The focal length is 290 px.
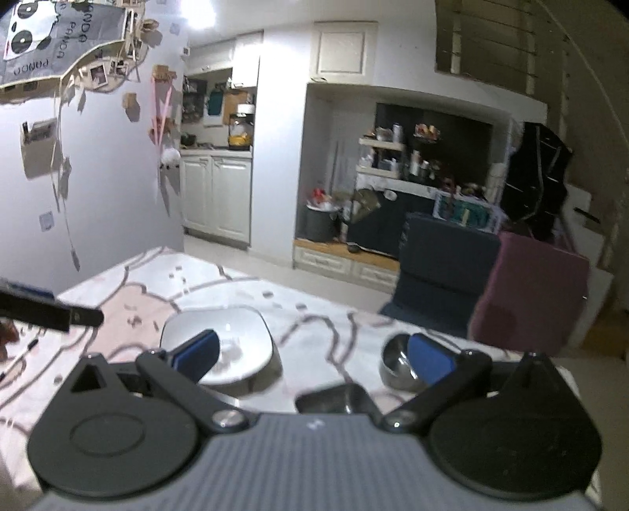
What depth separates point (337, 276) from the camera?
2.350m

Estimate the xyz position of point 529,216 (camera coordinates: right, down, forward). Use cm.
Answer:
(141.5, -33.6, 152.8)

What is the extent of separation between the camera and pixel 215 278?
71.2 centimetres

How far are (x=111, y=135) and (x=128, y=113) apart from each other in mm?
105

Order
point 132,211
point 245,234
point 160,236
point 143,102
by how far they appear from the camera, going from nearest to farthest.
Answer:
point 143,102, point 132,211, point 160,236, point 245,234

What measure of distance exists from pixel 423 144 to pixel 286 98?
1.072m

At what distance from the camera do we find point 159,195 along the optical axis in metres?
1.111

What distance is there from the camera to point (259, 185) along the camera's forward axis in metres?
2.331

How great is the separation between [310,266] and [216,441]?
2.377 metres

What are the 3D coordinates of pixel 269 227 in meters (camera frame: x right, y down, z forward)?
(-0.390, -0.339, 2.448)

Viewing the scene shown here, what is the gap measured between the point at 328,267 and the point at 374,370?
188.5 cm

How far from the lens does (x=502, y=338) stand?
66.76 inches

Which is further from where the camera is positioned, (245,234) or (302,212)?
(245,234)

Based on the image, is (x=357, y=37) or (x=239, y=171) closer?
(x=357, y=37)

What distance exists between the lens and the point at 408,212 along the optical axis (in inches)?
79.48

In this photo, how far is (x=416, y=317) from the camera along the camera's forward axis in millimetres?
1202

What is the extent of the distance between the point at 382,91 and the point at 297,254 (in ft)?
4.823

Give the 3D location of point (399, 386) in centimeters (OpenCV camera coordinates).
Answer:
(13.9, 19.7, 44.1)

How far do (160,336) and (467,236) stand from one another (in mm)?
1070

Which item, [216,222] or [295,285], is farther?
[216,222]

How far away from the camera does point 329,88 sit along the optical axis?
1960mm

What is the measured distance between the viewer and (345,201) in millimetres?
2392

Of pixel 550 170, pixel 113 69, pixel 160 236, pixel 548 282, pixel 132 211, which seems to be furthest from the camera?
pixel 548 282
